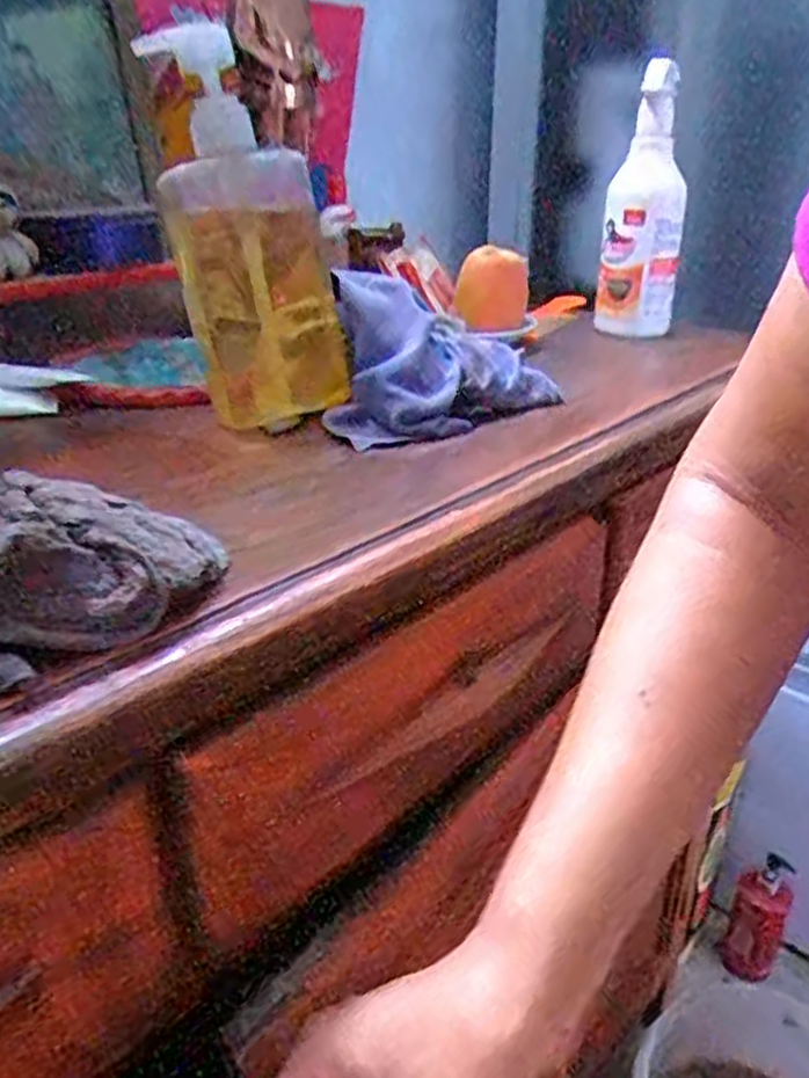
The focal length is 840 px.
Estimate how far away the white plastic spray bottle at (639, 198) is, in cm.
75.3
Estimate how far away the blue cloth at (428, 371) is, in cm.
55.6
